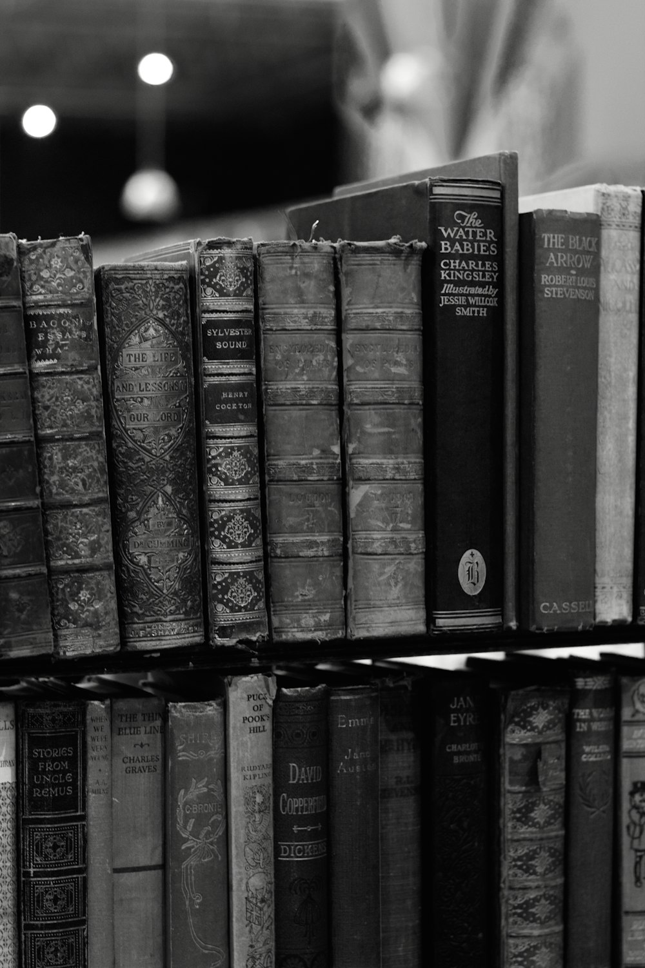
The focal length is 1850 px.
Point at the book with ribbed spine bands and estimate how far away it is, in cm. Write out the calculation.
Location: (71, 442)
Endpoints: (53, 241), (88, 653)
Span in the image = √((88 − 53)² + (653 − 241)²) = 413 px
Actual span ≈ 19.7 cm
Depth = focal length × actual span / span in the image = 1850 × 19.7 / 413 = 88.2 cm
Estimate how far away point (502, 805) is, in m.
0.965
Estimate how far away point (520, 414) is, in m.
0.955
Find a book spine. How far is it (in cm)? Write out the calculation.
Location: (464, 404)
Endpoints: (464, 183), (464, 628)
Span in the image = 628 − 183 = 445 px
Actual span ≈ 22.6 cm
Depth = focal length × actual span / span in the image = 1850 × 22.6 / 445 = 94.0 cm
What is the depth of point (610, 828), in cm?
98.5
